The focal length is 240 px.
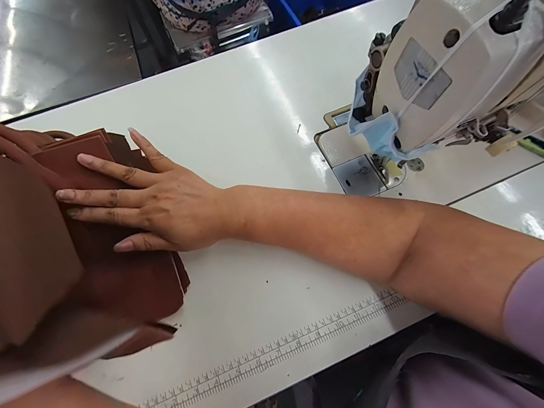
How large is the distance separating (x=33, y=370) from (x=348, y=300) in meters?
0.279

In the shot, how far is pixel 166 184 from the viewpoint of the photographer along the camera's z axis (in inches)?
10.31

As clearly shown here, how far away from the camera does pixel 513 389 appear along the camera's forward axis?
17.9cm

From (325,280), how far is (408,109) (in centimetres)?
21.0

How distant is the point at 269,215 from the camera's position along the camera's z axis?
10.14 inches

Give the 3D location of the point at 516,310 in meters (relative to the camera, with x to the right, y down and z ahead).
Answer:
(0.182, 0.079, 0.175)

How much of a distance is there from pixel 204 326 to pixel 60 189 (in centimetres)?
21.9

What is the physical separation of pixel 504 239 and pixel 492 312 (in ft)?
0.204

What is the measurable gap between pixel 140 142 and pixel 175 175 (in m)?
0.055

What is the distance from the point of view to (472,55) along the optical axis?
14.5cm

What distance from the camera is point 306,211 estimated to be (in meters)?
0.257

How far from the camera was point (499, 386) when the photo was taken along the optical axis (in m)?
0.185

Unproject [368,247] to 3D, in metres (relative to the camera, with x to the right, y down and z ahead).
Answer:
(0.101, 0.046, 0.246)

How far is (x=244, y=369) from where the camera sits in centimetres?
27.0

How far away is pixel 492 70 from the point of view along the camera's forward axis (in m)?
0.144

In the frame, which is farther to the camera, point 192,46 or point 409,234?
point 192,46

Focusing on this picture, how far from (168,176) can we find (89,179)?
82mm

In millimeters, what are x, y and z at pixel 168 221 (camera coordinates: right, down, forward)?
(-111, 19, 252)

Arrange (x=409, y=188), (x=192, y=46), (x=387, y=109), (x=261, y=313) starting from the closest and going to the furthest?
(x=387, y=109) → (x=261, y=313) → (x=409, y=188) → (x=192, y=46)

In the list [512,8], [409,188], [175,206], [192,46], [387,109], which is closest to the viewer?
[512,8]

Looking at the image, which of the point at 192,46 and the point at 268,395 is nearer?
the point at 268,395

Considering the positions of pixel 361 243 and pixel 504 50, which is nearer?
pixel 504 50

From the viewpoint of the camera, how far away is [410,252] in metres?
0.243
